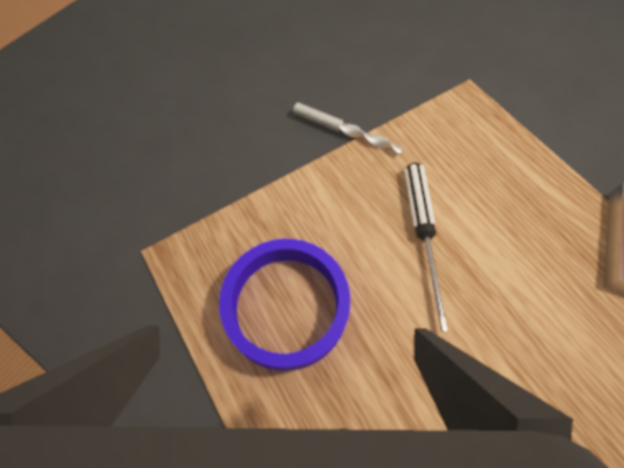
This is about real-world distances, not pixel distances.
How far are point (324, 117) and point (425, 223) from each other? 5.5 inches
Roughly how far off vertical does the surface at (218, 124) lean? 90 deg
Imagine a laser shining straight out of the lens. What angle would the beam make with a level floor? 64 deg
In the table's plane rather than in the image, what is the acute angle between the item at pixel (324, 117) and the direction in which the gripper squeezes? 28 deg
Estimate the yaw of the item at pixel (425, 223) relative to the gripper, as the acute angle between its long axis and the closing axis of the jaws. 88 deg
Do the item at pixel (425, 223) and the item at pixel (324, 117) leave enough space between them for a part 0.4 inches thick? yes
